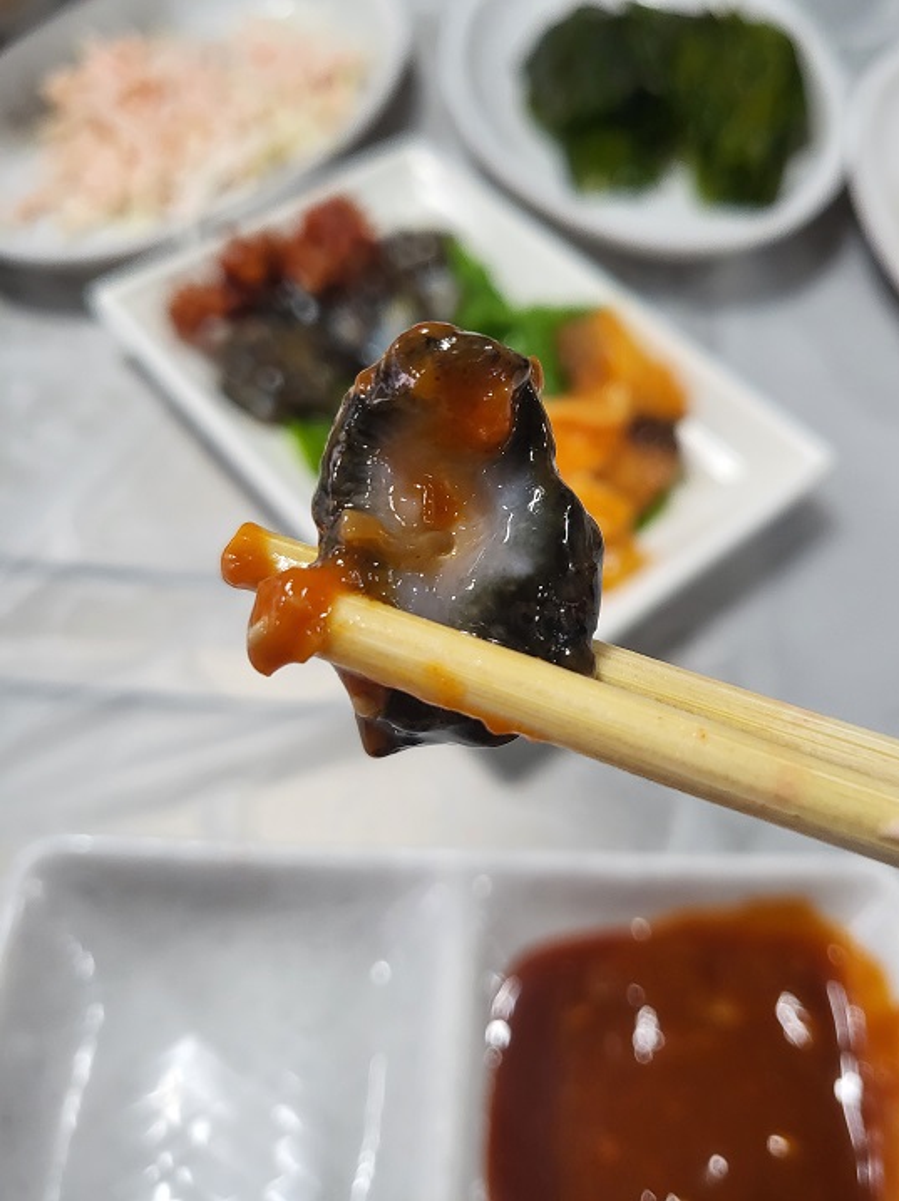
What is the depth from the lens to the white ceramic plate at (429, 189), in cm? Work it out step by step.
Opposite edges: (186, 248), (654, 614)
Actual size across the view: about 14.8 cm
Apparent size = sqrt((654 - 186)^2 + (614 - 248)^2) = 594 px
Focal length: about 1010 px
Distance = focal length * actual size / apparent size = 1010 * 14.8 / 594 = 25.2 cm
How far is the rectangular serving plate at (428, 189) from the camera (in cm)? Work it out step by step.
Opposite edges: (95, 291), (827, 468)
Actual size across the view: about 18.7 cm
Apparent size = sqrt((827 - 95)^2 + (468 - 291)^2) = 753 px
Distance = focal length * actual size / apparent size = 1010 * 18.7 / 753 = 25.1 cm
